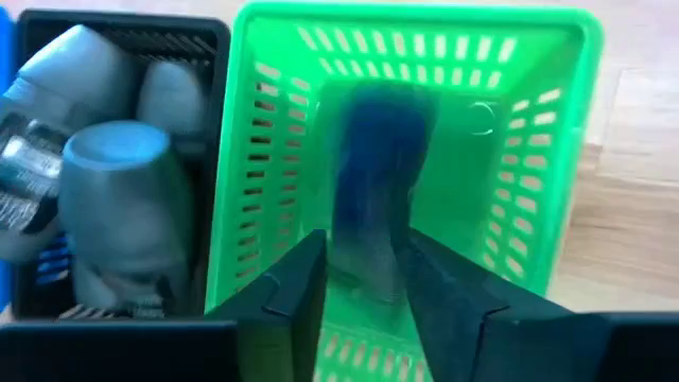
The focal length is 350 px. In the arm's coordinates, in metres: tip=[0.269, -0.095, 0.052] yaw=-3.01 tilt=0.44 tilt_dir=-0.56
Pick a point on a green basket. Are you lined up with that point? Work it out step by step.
Green basket: at (505, 59)
Going straight down, the gripper lands at: (390, 232)
Gap right in the picture ≈ 0.040 m
Gap up in the picture ≈ 0.062 m
Picture right, in the arm's axes = (cos(yaw), sin(yaw)) = (cos(-3.01), sin(-3.01)) = (-0.991, -0.131)
Picture up, in the arm's axes = (-sin(yaw), cos(yaw)) = (0.131, -0.991)
Move = gap right × picture right + gap up × picture up = 0.040 × (-0.991, -0.131) + 0.062 × (0.131, -0.991) = (-0.032, -0.067) m
New position = tip + move = (0.269, -0.095) + (-0.032, -0.067) = (0.237, -0.162) m
Length of the move = √((-0.032)² + (-0.067)²) = 0.074 m
Lined up (within 0.02 m)? 0.074 ≥ 0.02, so no
